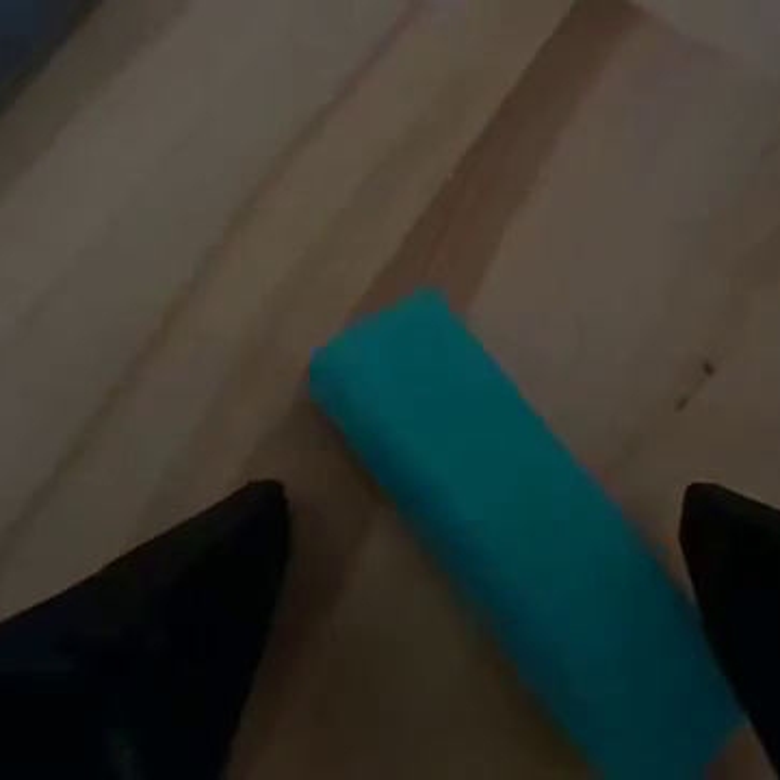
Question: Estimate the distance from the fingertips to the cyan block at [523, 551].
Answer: 21 millimetres

